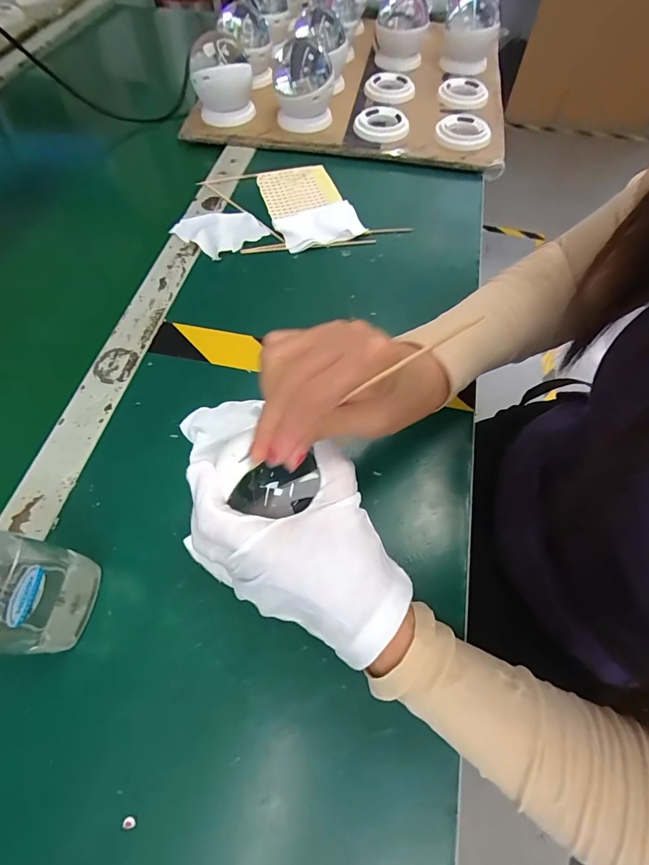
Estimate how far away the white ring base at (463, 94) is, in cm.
57.9
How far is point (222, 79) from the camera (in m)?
0.479
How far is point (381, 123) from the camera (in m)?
0.526
